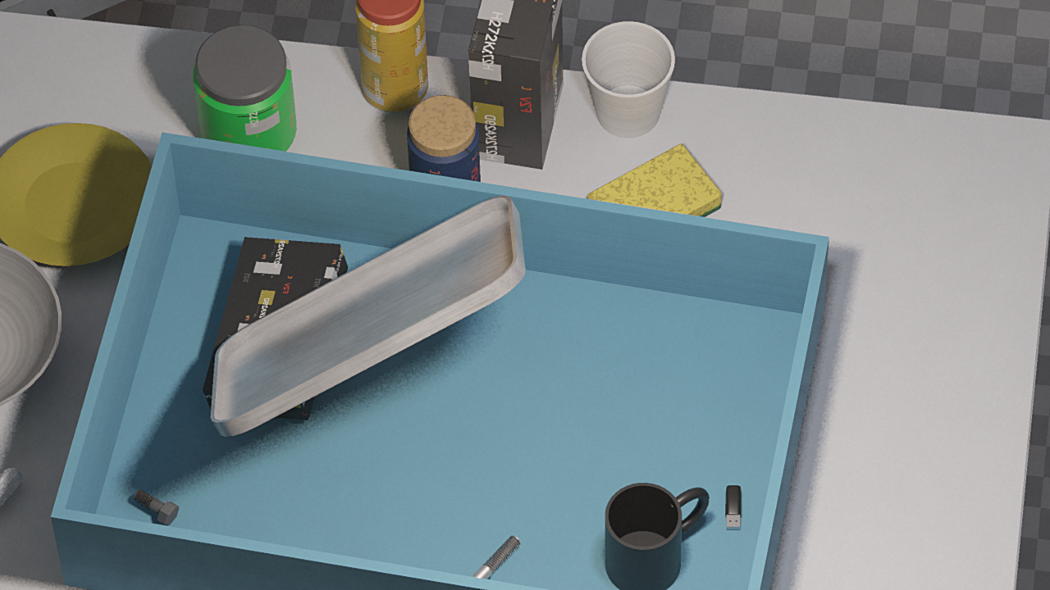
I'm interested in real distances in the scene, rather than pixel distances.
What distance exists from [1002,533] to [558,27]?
61.1 cm

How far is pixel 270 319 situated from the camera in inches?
165.16

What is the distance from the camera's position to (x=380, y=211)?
13.953 ft

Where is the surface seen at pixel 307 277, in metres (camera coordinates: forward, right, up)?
(4.232, -0.194, 0.016)

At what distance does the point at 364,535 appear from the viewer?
4.144 metres

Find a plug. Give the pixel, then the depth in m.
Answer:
[732, 506], 4.144 m

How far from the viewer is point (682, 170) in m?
4.316

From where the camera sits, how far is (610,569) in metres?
4.099

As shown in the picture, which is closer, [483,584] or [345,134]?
[483,584]

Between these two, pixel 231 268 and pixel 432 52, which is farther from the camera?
pixel 432 52

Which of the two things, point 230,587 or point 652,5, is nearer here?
point 230,587

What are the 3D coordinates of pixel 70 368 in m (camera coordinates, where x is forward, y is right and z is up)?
(4.244, -0.405, -0.065)

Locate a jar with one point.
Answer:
(245, 89)

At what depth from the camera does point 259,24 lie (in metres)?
5.474

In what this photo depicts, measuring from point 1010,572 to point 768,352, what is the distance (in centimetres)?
30.2

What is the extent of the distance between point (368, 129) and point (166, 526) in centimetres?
52.3

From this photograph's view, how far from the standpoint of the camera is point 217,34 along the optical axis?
4.297 m

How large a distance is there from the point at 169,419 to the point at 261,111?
293 millimetres

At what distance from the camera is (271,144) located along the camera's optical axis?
4328 mm
